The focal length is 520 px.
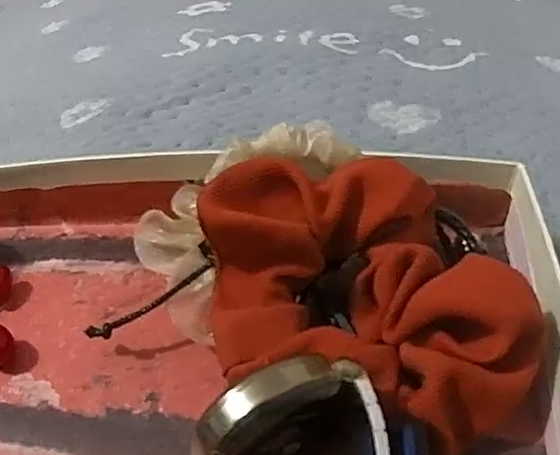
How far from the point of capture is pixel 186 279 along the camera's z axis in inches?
6.69

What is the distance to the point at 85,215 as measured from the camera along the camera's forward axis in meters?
0.222

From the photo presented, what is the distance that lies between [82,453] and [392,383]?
0.321 feet

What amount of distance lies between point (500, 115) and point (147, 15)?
0.377 m

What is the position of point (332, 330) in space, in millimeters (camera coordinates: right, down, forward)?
(13, 26, 131)

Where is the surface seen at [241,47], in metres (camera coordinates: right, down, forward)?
(-0.033, -0.137, 0.383)

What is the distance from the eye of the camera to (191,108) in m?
0.309

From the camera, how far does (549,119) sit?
0.902 ft

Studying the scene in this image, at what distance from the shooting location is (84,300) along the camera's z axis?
19.1cm

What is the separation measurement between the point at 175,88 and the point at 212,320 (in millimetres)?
227

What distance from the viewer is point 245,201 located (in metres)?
0.155

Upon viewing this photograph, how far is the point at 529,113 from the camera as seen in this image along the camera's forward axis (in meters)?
0.280

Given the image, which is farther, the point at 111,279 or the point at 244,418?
the point at 111,279

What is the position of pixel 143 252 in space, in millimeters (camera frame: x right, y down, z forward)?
(-49, 8, 184)

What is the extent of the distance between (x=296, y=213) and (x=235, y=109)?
0.160 m

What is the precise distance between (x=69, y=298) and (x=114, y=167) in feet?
0.179

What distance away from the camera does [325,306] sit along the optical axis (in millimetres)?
150

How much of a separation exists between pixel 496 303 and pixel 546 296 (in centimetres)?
3.5

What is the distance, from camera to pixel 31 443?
5.79 inches

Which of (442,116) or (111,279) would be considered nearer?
(111,279)

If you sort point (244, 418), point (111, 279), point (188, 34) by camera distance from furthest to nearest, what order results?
point (188, 34)
point (111, 279)
point (244, 418)

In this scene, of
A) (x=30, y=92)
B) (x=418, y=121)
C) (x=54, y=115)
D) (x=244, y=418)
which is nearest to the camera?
(x=244, y=418)

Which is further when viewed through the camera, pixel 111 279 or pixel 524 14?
pixel 524 14
